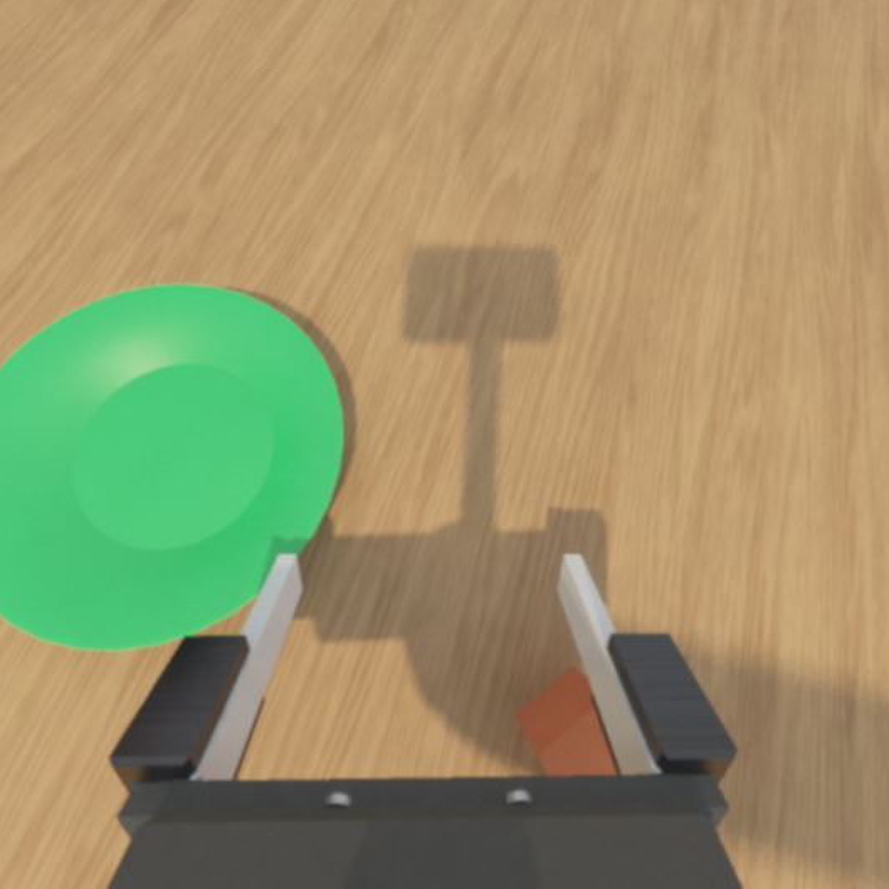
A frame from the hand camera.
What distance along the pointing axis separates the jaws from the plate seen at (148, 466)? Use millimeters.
Roughly 36 millimeters ahead of the tips.
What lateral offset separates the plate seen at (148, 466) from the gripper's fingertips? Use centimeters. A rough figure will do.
For the plate seen at (148, 466): 12 centimeters to the left.
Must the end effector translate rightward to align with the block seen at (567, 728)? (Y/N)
Y
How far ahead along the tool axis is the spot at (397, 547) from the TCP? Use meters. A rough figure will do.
About 0.02 meters along the axis.
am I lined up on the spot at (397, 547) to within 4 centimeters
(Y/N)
Y
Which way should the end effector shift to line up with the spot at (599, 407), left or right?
Right, judging by the image.
